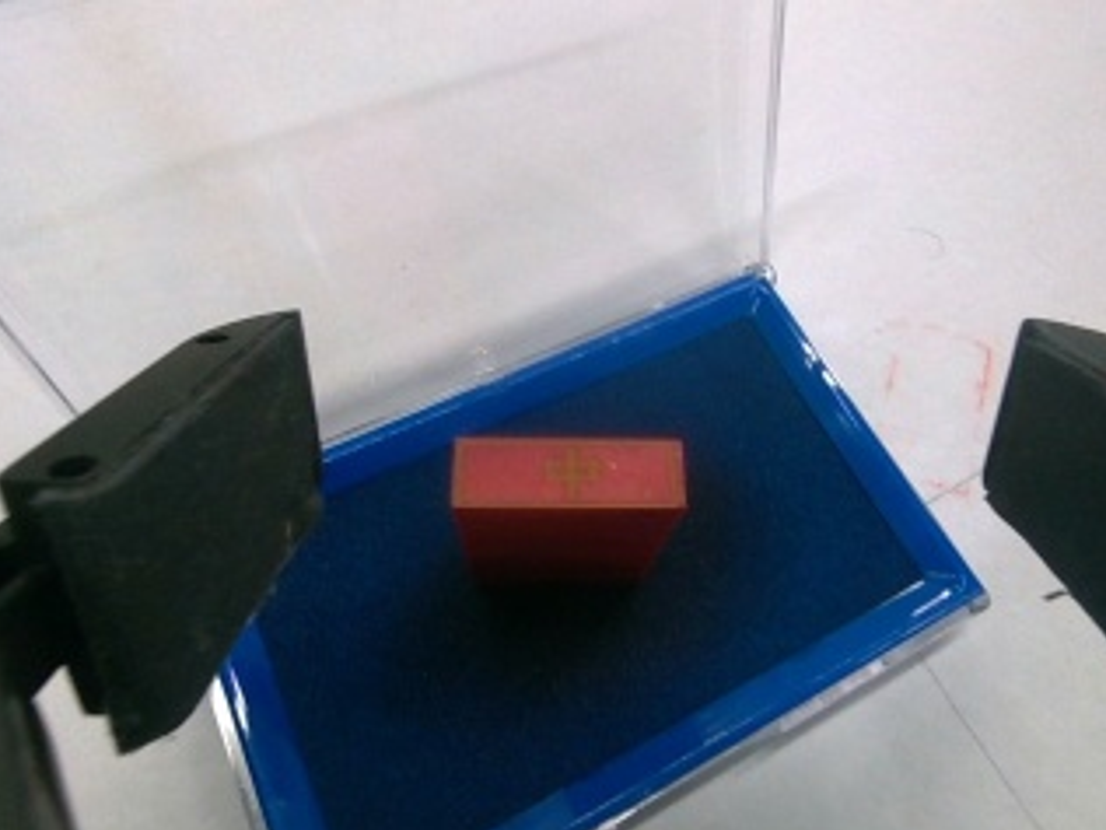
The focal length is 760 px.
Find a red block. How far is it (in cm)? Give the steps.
Pixel: (568, 506)
Endpoints: (453, 507), (687, 507)
Size in pixels = 687 − 453 = 234 px
Physical size ≈ 3.2 cm
Distance from the camera = focal length × physical size / size in pixels = 760 × 3.2 / 234 = 10.4 cm
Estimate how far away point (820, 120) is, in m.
0.218
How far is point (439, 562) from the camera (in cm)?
14.0
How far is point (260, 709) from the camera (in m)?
0.126
